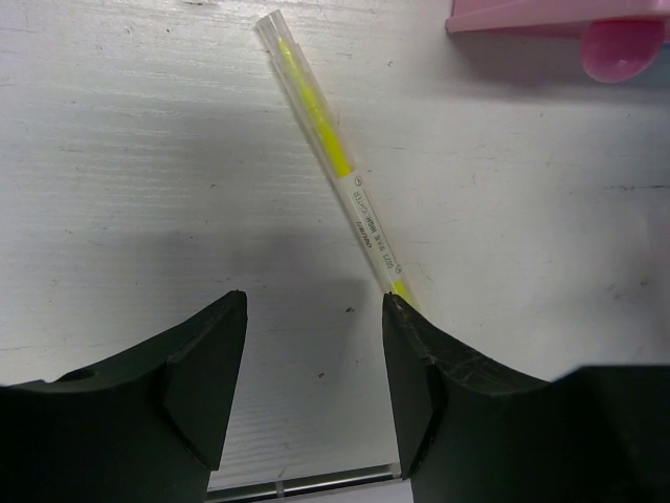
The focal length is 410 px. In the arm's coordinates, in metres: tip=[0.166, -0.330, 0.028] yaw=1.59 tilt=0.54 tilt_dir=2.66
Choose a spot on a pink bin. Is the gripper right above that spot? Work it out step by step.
Pink bin: pixel (624, 34)
Spot straight below the gripper: (302, 282)
Offset right in the picture ≈ 0.079 m
Offset up in the picture ≈ 0.086 m
Picture right, in the arm's axes = (cos(yaw), sin(yaw)) = (cos(1.59), sin(1.59)) = (-0.019, 1.000)
Picture up, in the arm's axes = (-sin(yaw), cos(yaw)) = (-1.000, -0.019)
Move = offset right × picture right + offset up × picture up = 0.079 × (-0.019, 1.000) + 0.086 × (-1.000, -0.019) = (-0.088, 0.077) m
New position = tip + move = (0.166, -0.330) + (-0.088, 0.077) = (0.078, -0.253) m
Length of the move = √((-0.088)² + 0.077²) = 0.117 m
Lined up (within 0.02 m)? 0.117 ≥ 0.02, so no
